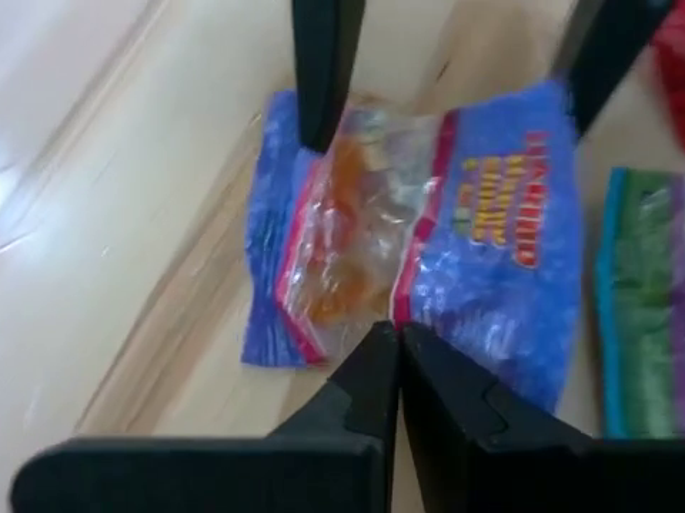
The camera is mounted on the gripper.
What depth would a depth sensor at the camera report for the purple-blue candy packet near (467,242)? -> Approximately 10.0 cm
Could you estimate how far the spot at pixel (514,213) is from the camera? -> Approximately 9.5 cm
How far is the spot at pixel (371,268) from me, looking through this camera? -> Approximately 11.3 cm
